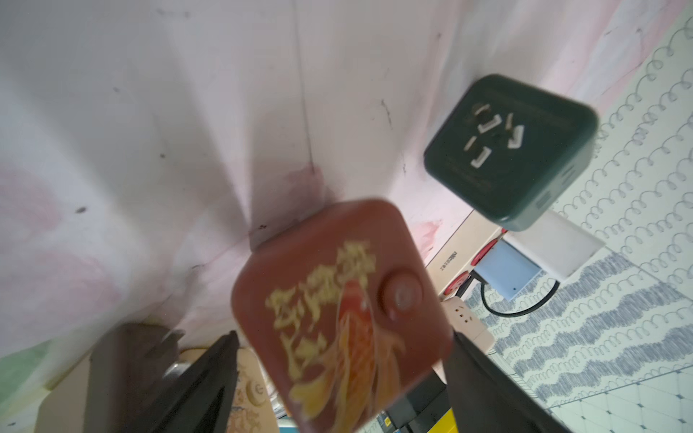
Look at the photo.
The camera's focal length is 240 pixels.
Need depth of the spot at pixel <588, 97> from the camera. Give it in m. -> Approx. 0.24 m.
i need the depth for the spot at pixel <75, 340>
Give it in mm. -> Approx. 90 mm.
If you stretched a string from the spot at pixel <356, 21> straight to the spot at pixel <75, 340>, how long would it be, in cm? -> Approx. 15 cm.
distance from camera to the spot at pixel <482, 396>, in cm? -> Approx. 8 cm.
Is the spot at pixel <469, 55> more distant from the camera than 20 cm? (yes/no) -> No.
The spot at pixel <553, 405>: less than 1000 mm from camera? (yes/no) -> Yes.
